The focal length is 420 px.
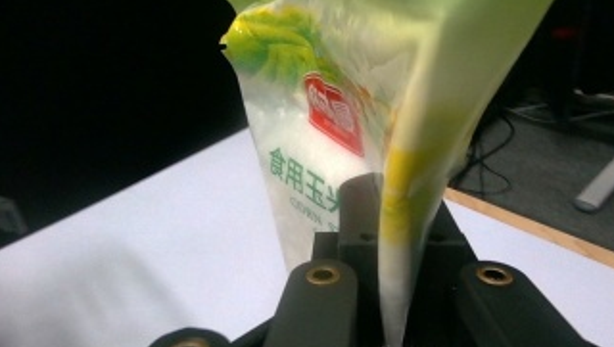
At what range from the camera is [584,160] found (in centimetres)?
157.5

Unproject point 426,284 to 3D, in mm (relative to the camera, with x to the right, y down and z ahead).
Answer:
(24, 22, 80)

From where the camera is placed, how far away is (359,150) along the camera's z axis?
120mm

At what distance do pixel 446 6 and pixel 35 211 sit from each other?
32.10 inches

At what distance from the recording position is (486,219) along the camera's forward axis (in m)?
0.472

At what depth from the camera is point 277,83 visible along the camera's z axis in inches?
5.75

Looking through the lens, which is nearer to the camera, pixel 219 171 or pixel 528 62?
pixel 219 171

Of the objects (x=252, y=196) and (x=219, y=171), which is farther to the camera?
(x=219, y=171)

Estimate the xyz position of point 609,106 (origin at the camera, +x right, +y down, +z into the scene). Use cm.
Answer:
(141.9, -31.8, 184.6)

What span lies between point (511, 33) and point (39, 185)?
816 mm

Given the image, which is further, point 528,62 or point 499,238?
point 528,62

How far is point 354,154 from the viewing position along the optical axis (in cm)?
12.3

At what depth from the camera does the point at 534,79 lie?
2.009 metres

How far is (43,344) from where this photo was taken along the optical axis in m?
0.451

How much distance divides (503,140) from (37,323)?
5.892 feet

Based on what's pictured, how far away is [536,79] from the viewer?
200.1cm

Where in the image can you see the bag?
(340, 106)

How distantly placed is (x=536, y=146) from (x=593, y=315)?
1574 millimetres
